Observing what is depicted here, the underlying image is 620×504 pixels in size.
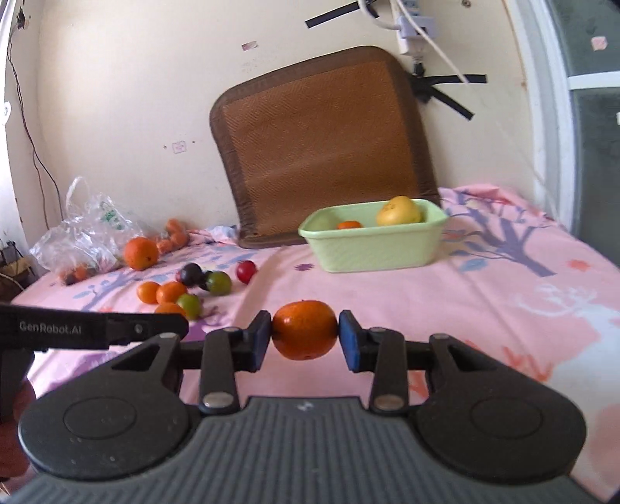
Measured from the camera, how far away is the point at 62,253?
1.567 ft

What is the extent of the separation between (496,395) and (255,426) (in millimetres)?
54

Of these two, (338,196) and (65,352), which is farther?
(338,196)

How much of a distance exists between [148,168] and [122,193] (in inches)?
4.51

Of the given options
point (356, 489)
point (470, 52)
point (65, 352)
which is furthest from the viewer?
point (470, 52)

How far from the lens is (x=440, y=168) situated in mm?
492

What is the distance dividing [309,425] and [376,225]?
1.360 ft

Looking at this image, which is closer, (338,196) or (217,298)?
(217,298)

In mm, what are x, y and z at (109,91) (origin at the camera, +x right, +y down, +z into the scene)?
(-488, -396, 530)

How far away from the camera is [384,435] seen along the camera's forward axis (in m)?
0.044

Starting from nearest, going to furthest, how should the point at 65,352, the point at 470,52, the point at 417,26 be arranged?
the point at 65,352 < the point at 417,26 < the point at 470,52

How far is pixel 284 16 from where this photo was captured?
1.406 feet

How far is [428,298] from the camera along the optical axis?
0.809 ft

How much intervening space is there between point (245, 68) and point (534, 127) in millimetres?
597

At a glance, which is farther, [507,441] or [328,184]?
[328,184]

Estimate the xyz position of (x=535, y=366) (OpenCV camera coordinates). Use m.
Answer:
(0.158, 0.081, 0.136)

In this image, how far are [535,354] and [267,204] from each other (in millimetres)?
502

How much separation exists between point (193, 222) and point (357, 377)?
1.791 feet

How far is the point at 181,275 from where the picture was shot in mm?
327

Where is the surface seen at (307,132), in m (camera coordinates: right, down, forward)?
(0.008, -0.210, 0.496)

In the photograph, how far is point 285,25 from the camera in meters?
0.437

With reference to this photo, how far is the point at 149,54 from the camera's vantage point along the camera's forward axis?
1.599 feet

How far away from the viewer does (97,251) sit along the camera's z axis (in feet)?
1.645
